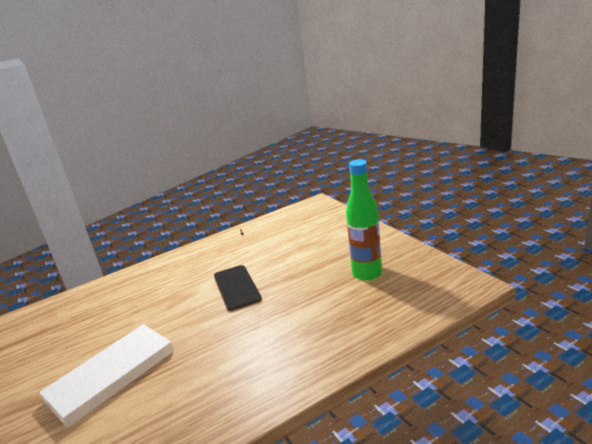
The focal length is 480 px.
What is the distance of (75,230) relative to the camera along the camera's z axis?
8.130 ft

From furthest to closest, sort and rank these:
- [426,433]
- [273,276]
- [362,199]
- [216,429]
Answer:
[426,433]
[273,276]
[362,199]
[216,429]

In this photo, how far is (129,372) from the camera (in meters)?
0.768

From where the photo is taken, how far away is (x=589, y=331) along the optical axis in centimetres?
203.4

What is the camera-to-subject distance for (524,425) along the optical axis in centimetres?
167.9

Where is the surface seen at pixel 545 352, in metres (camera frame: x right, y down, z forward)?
(0.992, 0.522, 1.961)

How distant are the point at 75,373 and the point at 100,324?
0.522 ft

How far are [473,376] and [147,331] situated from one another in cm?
147.3

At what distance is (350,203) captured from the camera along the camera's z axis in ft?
2.919

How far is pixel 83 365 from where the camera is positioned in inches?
31.18

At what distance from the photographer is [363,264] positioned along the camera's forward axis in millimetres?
925

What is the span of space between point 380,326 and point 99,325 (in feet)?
1.752

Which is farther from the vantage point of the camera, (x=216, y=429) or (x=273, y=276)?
(x=273, y=276)

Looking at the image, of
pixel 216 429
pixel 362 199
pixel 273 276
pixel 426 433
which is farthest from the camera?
pixel 426 433

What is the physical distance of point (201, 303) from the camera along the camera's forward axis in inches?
37.19

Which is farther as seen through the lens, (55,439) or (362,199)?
(362,199)

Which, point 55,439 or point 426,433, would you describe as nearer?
point 55,439

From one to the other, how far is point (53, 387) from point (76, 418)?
3.09 inches

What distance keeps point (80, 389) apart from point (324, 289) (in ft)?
1.483

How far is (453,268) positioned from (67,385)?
2.325 ft

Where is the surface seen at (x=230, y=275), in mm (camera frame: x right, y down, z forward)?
(-136, 111, 1009)

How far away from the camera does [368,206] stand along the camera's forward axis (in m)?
0.879

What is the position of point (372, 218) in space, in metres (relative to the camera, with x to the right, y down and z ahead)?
(0.139, -0.006, 0.886)
